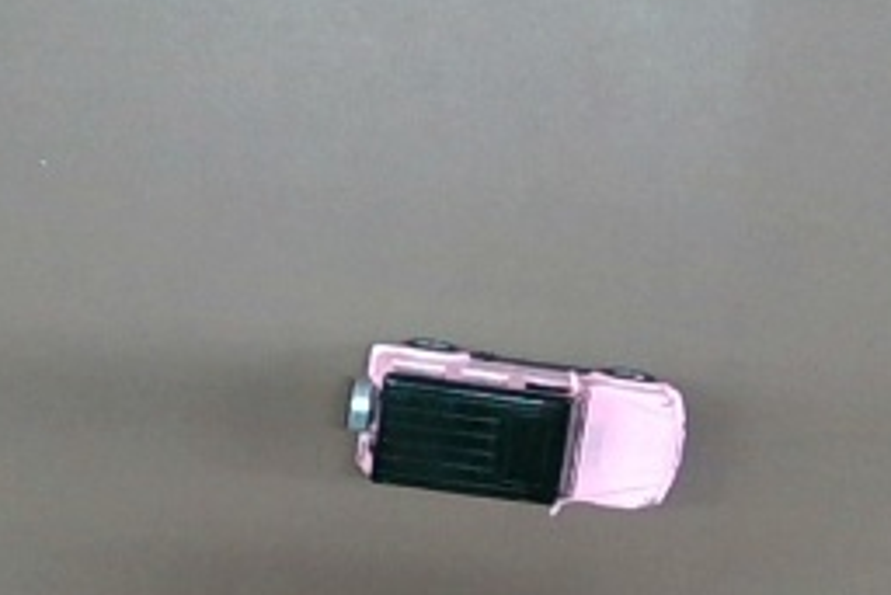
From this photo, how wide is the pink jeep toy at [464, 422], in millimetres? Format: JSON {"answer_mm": 50}
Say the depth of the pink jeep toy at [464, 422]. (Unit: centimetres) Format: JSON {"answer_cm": 49.2}
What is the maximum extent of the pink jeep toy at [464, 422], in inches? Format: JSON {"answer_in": 5.0}
